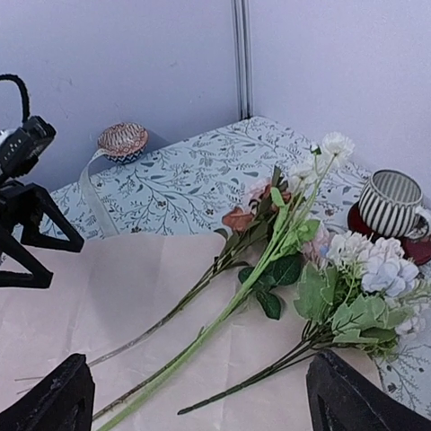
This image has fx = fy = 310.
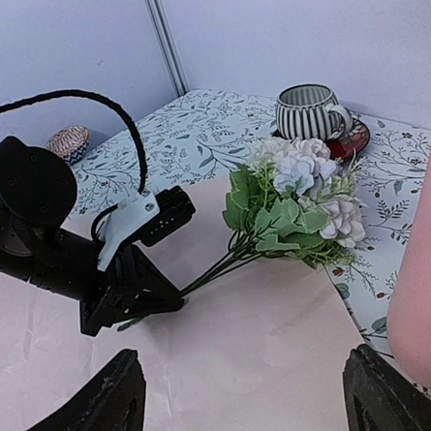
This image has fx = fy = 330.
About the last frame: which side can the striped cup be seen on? right
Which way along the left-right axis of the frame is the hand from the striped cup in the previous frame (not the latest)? left
